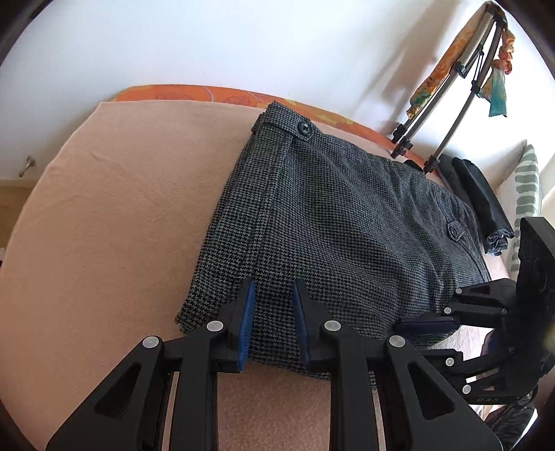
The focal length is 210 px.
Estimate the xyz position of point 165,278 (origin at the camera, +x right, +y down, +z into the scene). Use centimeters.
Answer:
(-7.3, 3.2, 12.9)

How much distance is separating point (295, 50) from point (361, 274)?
376mm

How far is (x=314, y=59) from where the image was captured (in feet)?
0.953

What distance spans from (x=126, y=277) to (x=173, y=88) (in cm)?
35.2

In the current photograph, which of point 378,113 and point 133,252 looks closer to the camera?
point 133,252

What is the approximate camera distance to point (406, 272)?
15.4 centimetres

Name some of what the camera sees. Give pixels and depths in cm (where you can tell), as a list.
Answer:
- drying rack [445, 86]
- black button [304, 127]: 21.8 cm
- peach blanket [114, 222]: 13.6 cm
- orange patterned sheet [194, 94]: 29.6 cm
- striped pillow [524, 187]

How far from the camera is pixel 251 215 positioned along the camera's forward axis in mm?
148

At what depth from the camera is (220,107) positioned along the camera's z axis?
27.4 centimetres

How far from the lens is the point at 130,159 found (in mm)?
175

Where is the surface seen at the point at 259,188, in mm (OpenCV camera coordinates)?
(-11, -33, 164)

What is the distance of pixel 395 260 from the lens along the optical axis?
0.515 ft

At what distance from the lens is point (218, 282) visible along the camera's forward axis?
121 mm

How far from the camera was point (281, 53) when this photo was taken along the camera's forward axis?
28.2 centimetres

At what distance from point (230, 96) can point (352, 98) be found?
0.801ft

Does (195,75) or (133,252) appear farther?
(195,75)

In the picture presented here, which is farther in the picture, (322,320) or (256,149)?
(256,149)

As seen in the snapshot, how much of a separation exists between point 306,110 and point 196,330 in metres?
0.400
